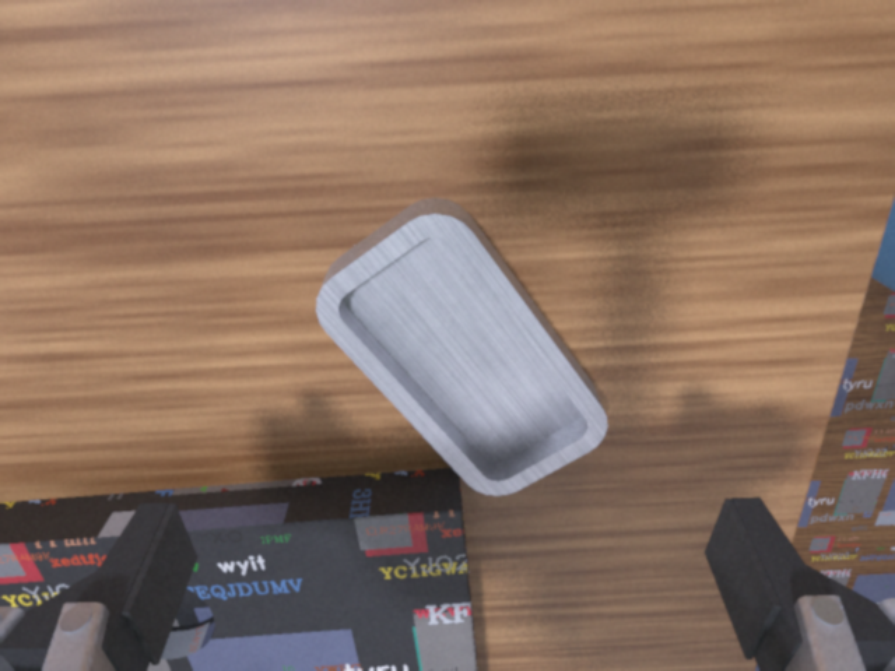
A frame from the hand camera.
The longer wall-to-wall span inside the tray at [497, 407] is 3.1 inches.
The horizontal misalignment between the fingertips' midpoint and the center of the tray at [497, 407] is 0.3 inches.
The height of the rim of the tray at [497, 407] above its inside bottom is 0.3 inches.
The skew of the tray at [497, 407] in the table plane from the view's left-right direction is 54 degrees.
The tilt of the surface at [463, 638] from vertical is 90 degrees.
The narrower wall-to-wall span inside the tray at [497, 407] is 1.4 inches.
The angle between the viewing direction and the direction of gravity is 28 degrees.
